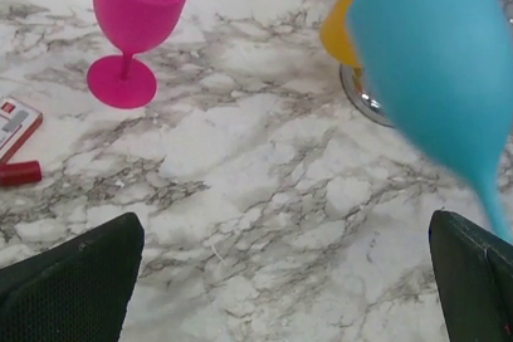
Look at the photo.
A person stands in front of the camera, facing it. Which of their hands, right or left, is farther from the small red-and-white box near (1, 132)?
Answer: left
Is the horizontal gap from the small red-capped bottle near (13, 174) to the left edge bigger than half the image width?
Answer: no
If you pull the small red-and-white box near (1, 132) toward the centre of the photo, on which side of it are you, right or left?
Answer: right
